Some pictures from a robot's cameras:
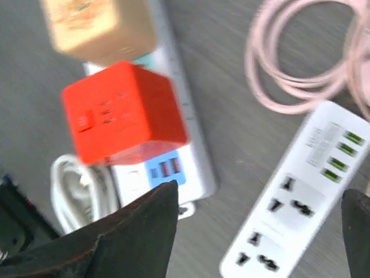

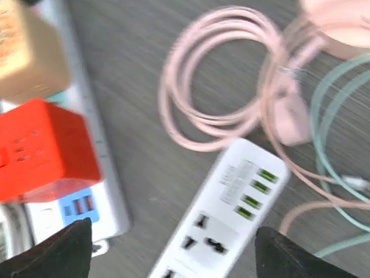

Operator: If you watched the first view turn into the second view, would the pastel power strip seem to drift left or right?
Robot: Left
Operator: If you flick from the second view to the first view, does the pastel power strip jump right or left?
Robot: Right
